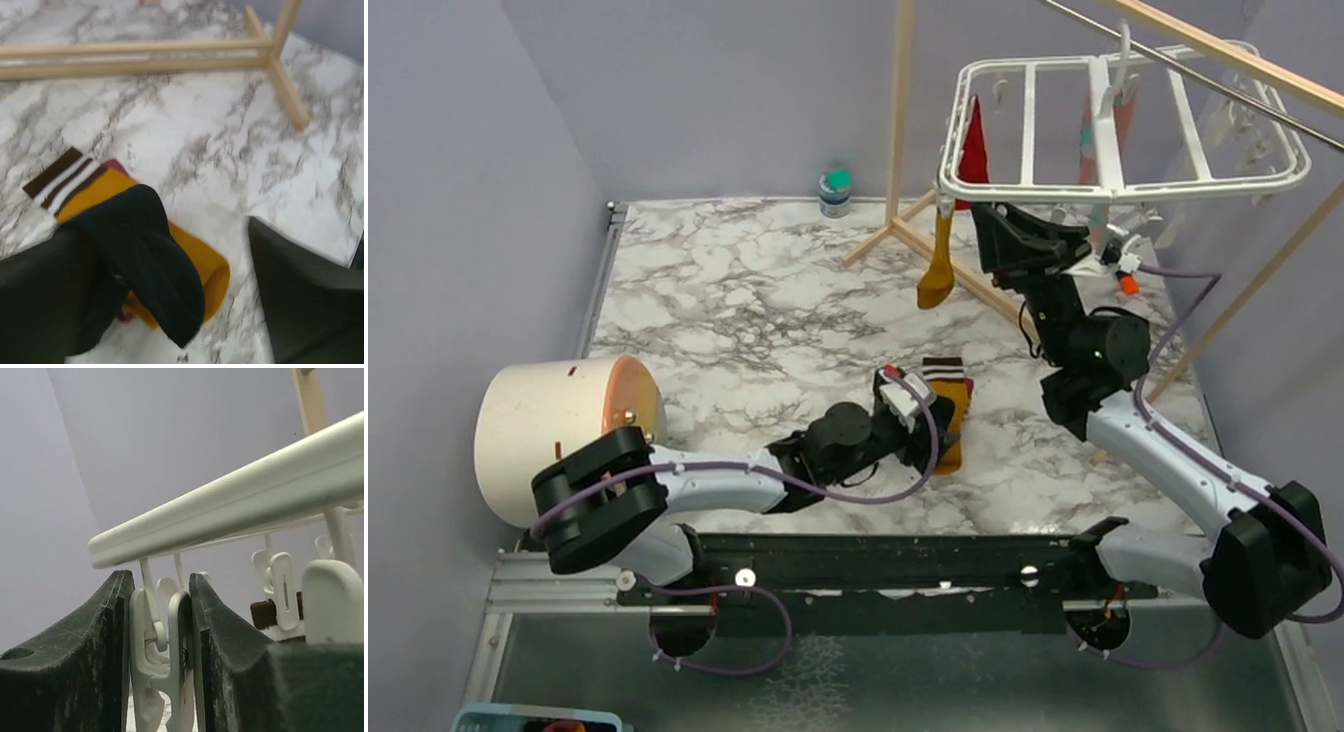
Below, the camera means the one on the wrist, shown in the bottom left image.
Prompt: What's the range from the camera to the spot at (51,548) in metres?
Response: approx. 0.852m

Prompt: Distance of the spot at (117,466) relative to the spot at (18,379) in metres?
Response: approx. 0.302m

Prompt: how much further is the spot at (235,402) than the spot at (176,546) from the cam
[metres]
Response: approx. 0.460m

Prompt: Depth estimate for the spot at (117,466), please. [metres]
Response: approx. 0.820m

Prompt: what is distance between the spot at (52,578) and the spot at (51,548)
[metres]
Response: approx. 0.068m

